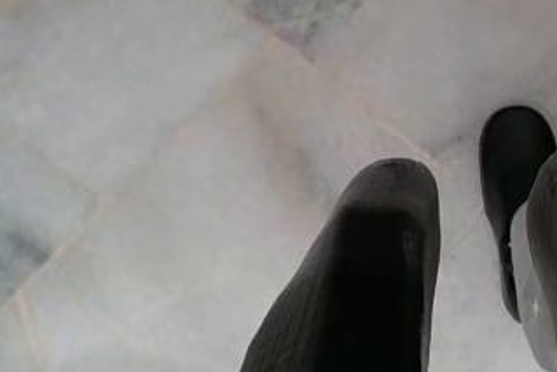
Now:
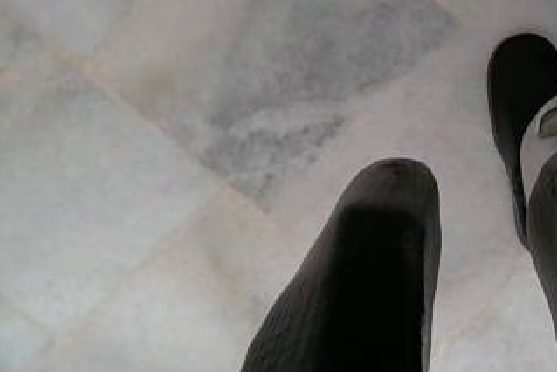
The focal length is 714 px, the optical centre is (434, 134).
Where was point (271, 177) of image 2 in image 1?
[316, 25]
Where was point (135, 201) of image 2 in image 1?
[180, 56]
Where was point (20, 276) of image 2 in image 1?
[63, 138]
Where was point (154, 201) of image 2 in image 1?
[199, 55]
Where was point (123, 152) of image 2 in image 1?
[168, 7]
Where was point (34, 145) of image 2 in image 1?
[80, 4]
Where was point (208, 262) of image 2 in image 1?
[252, 115]
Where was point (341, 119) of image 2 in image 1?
out of view
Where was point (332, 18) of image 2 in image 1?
out of view
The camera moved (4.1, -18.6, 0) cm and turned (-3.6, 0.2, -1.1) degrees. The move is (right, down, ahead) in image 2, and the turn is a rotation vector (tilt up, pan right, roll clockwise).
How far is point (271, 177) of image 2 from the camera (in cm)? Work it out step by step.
Match in image 1: (316, 25)
Lens distortion: small
With the camera's turn undone = (316, 25) rotated by (3.6, -0.2, 1.1) degrees = (315, -24)
Shift in y = -24 - 177 = -201 px
Pixels from centre = -24 - 134 = -158 px
Depth = (focal length * move down - pixels from centre * move ahead) / shift = (714 * (-18.6) - (-158) * 0) / (-201) = (-13280.4 - 0) / (-201) = -13280.4 / (-201) = 66.1 cm
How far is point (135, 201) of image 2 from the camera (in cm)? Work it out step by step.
Match in image 1: (180, 56)
Lens distortion: small
With the camera's turn undone = (180, 56) rotated by (3.6, -0.2, 1.1) degrees = (177, 5)
Shift in y = 5 - 201 = -196 px
Pixels from centre = 5 - 134 = -129 px
Depth = (focal length * move down - pixels from centre * move ahead) / shift = (714 * (-18.6) - (-129) * 0) / (-196) = (-13280.4 - 0) / (-196) = -13280.4 / (-196) = 67.8 cm
